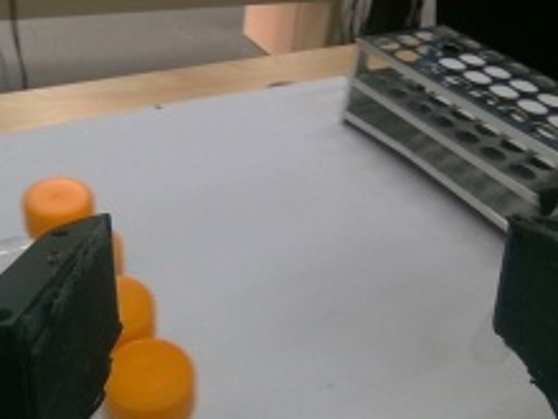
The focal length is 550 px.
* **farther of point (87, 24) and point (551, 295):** Point (87, 24)
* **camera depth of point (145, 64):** 206.6 cm
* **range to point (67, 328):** 7.4 cm
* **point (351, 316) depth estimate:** 30.6 cm
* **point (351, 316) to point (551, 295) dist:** 22.2 cm
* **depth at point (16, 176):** 35.9 cm
